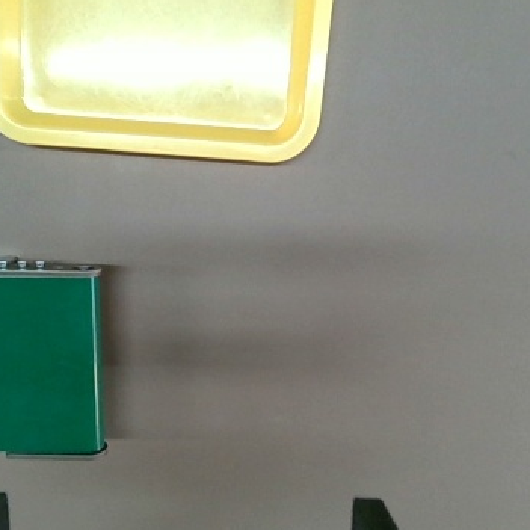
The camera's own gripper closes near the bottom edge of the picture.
1. Relative to my gripper, is the yellow tray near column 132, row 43 on the left or the right?
A. right B. left
B. left
2. How far should I advance the hand so its fingertips are level with the yellow tray?
A. 67.2 cm B. 33.1 cm
B. 33.1 cm
